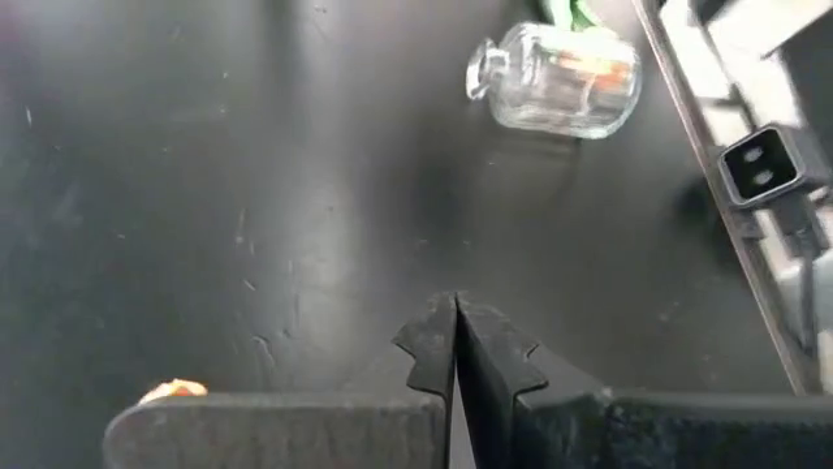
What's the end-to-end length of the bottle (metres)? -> 0.122 m
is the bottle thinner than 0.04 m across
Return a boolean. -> False
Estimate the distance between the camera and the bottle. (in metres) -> 0.267 m
